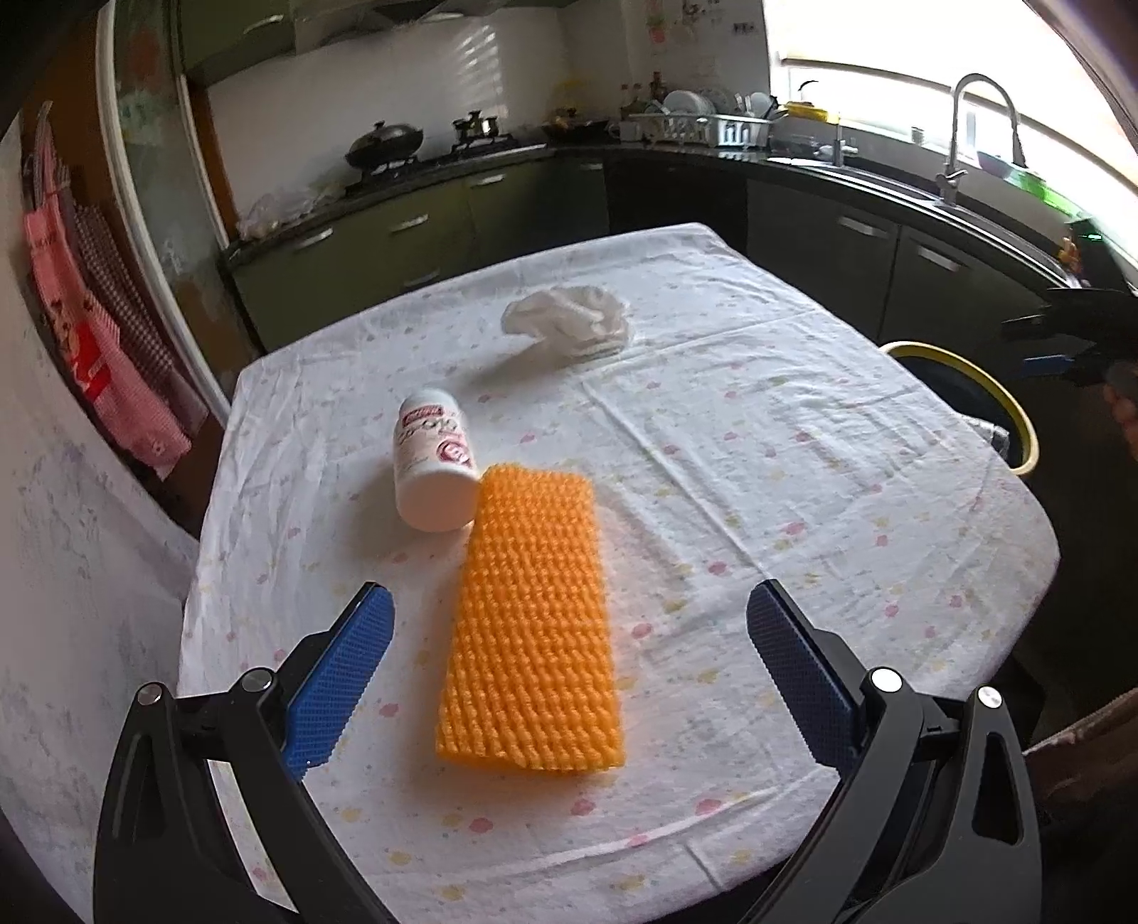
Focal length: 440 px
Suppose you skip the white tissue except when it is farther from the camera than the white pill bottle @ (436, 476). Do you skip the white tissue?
No

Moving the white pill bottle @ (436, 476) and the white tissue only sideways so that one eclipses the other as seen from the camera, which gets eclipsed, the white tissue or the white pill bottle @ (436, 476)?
The white tissue

